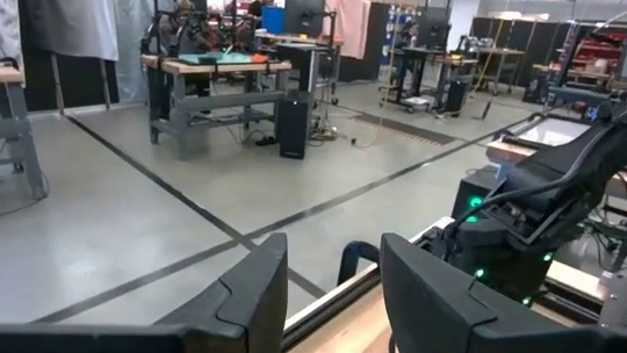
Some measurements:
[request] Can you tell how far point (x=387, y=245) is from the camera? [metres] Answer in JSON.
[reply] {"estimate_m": 0.10}
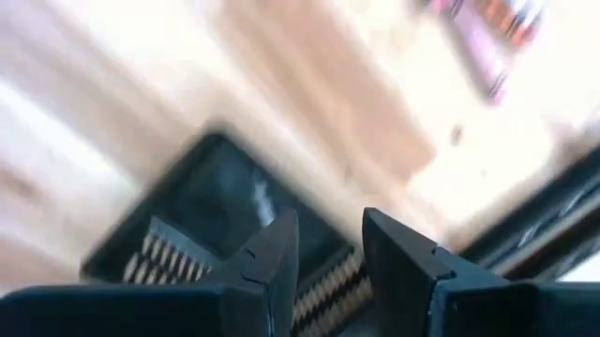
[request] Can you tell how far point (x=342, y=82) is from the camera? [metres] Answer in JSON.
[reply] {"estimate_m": 0.20}
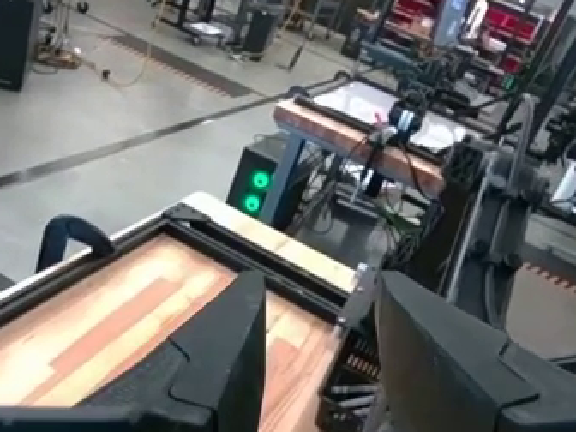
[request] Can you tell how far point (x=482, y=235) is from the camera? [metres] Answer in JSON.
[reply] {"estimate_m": 0.40}
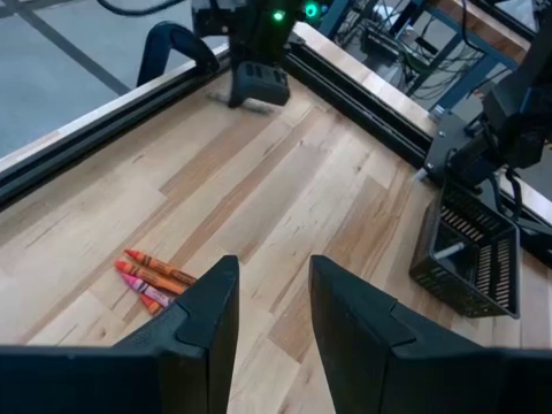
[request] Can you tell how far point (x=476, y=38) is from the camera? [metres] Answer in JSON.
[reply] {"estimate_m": 1.35}
